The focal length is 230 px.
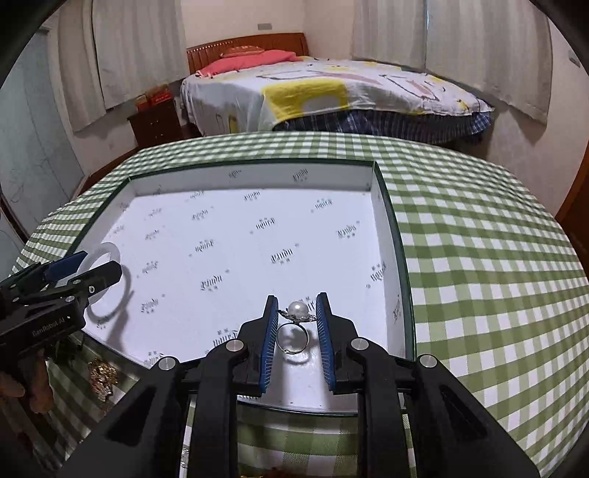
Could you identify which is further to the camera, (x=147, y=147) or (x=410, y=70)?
(x=147, y=147)

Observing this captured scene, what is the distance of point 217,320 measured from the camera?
14.4 cm

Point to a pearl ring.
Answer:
(296, 325)

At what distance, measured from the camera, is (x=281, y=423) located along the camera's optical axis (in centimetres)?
9.8

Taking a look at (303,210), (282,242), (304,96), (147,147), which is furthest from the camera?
(147,147)

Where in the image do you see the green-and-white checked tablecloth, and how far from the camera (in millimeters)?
(479, 257), 160 millimeters

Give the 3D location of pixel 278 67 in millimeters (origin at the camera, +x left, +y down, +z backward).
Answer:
(103, -980, -949)

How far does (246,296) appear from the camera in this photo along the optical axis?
0.156 m

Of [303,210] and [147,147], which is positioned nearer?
[303,210]

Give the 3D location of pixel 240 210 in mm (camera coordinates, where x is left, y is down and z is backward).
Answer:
(57, -36, -220)

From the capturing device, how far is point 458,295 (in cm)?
14.0

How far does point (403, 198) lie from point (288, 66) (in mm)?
1202

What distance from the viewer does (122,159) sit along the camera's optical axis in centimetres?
173.9

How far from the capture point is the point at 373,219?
19.7 cm

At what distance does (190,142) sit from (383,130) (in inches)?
21.44

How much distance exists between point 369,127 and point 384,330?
0.577m

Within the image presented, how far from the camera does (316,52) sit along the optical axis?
6.087 ft

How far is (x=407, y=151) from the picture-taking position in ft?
1.095

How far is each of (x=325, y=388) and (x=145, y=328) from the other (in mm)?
139
